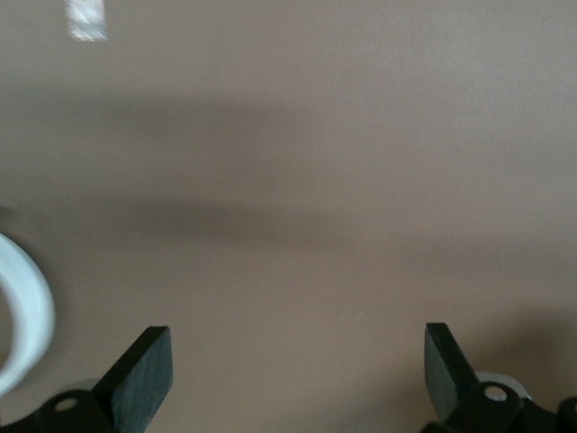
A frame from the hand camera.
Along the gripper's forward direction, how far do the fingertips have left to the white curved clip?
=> 167 millimetres from the fingertips.
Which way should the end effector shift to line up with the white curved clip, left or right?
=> Easy: left.
